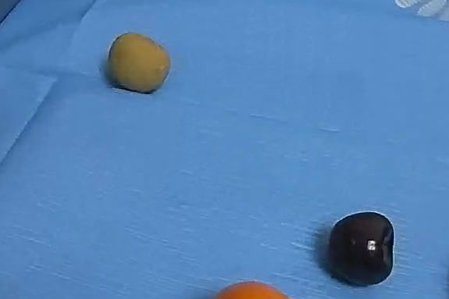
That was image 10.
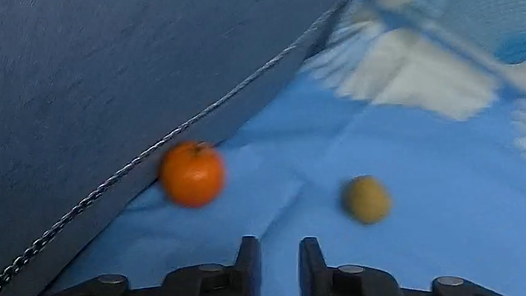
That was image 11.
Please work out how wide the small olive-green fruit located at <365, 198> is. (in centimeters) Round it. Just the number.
3
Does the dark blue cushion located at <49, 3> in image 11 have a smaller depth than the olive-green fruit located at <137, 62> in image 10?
Yes
